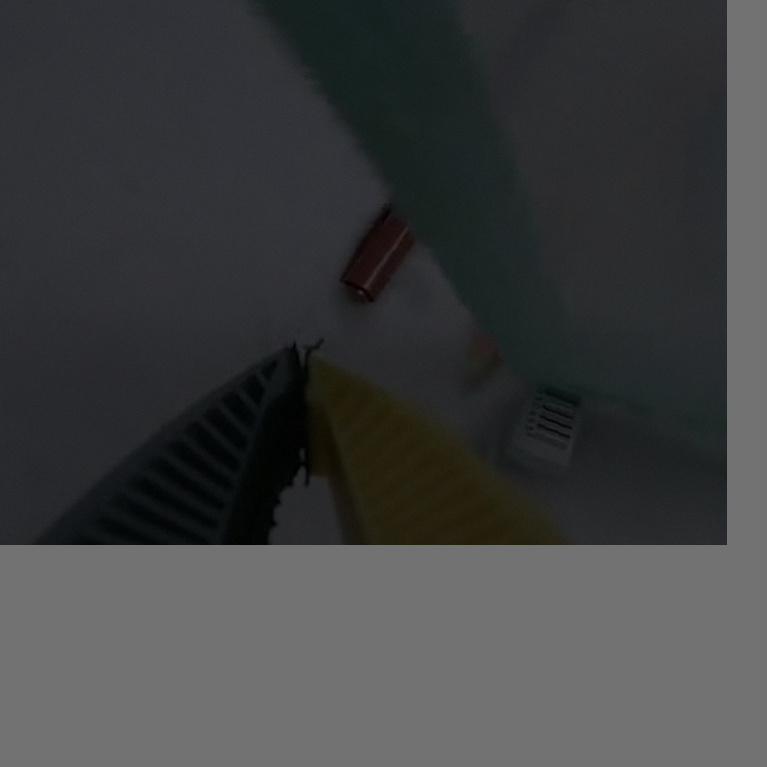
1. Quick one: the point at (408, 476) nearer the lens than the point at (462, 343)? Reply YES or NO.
YES.
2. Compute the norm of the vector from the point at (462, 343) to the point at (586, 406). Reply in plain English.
~3.8 centimeters
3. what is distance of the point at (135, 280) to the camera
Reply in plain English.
Roughly 24.6 centimeters from the viewpoint.
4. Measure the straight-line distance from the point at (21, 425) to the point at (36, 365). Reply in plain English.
Estimated: 1.8 centimeters.
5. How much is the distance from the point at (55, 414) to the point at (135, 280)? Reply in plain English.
Estimated: 4.7 centimeters.
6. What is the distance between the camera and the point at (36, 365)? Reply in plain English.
I'd say 23.7 centimeters.
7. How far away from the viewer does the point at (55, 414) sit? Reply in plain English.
22.9 centimeters, roughly.
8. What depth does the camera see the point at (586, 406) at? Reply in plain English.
Roughly 21.2 centimeters.
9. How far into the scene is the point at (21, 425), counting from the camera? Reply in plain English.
Maybe 22.9 centimeters.
